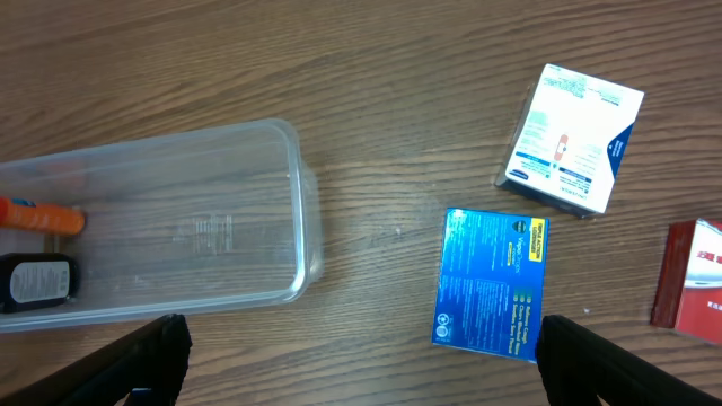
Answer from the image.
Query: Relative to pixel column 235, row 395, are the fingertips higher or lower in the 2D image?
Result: higher
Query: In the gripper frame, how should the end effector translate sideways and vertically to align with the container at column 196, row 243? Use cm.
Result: 16.4 cm left, 11.9 cm down
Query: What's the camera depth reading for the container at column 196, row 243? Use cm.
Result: approx. 36.7 cm
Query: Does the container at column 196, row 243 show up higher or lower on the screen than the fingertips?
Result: higher
